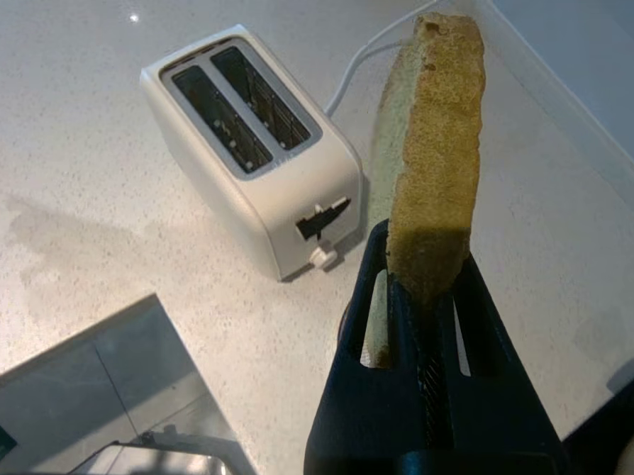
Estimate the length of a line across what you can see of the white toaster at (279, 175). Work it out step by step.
True span ≈ 24.3 cm
Endpoints: (182, 49), (333, 245)
Span in the image = √((333 − 182)² + (245 − 49)²) = 247 px
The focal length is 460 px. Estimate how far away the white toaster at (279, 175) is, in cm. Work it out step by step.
Distance from the camera = focal length × true span ÷ span in the image = 460 × 24.3 ÷ 247 = 45.3 cm
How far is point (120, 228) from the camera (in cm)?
53.7
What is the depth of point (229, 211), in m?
0.43
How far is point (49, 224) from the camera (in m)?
0.53
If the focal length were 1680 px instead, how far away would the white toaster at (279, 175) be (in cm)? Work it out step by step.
Distance from the camera = focal length × true span ÷ span in the image = 1680 × 24.3 ÷ 247 = 165.3 cm
